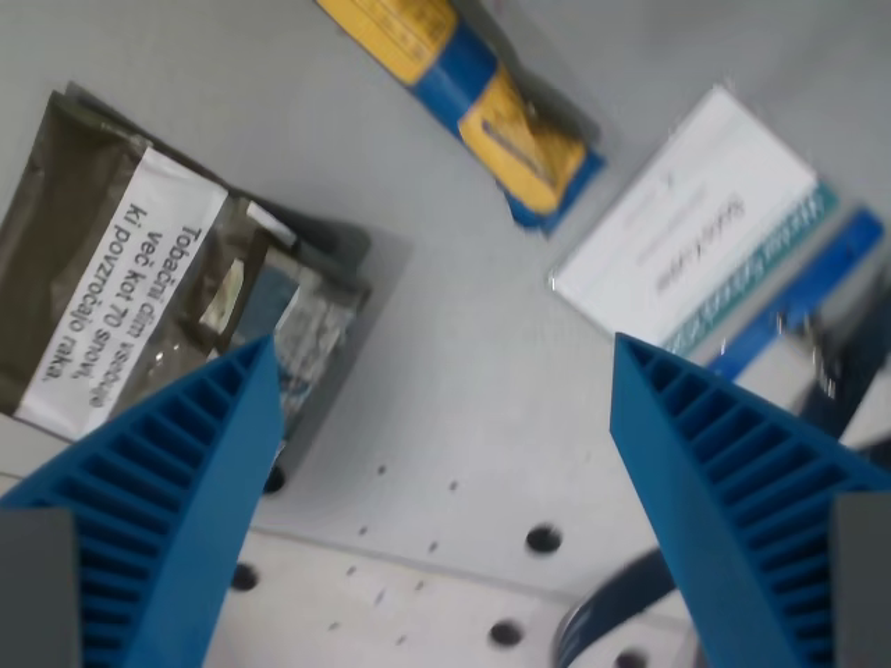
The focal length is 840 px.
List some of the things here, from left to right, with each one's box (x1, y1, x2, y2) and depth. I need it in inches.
- yellow and blue packet: [317, 0, 604, 232]; 12.5 in
- white name badge: [551, 88, 823, 345]; 14.2 in
- blue lanyard: [706, 209, 884, 380]; 14.5 in

